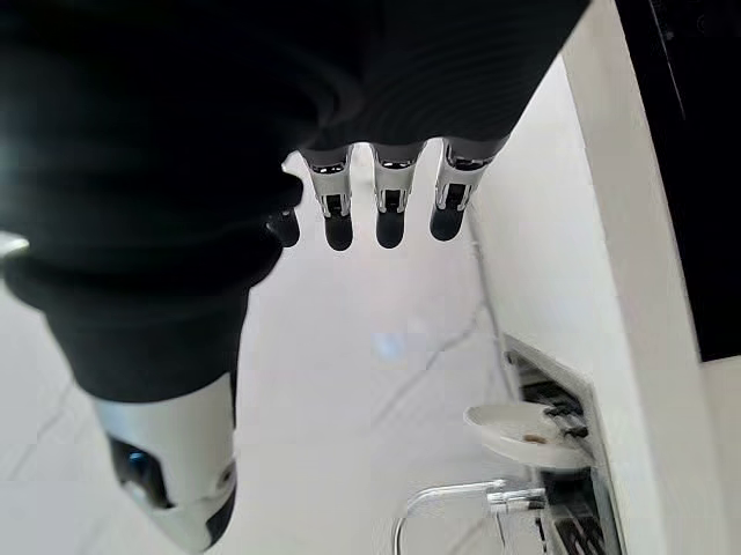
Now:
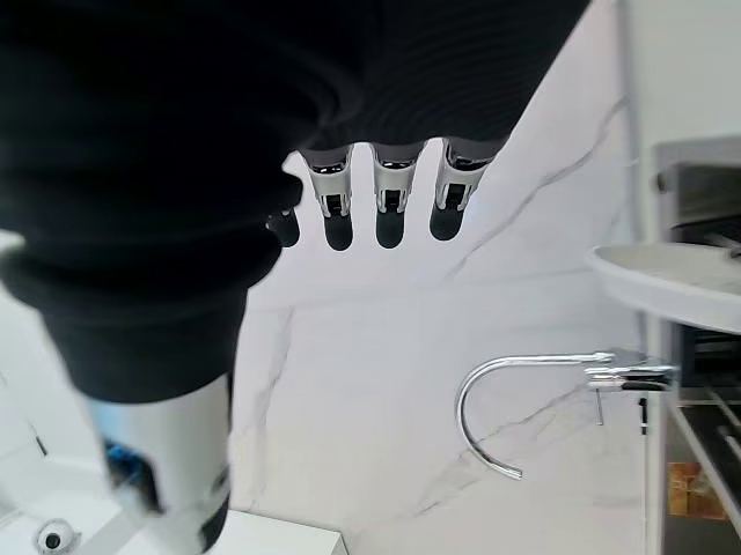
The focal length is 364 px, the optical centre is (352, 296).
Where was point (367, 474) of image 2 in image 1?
out of view
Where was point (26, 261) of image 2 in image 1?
on the gripper
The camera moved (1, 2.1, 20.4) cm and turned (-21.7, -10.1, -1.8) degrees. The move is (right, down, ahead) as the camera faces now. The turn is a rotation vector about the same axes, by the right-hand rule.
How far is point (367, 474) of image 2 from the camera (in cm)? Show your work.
In image 1: out of view, so can't triangulate
Depth by eye ≈ 71.9 cm
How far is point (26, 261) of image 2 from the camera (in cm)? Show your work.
In image 1: it moves with the camera, so can't triangulate
Depth by eye ≈ 4.7 cm
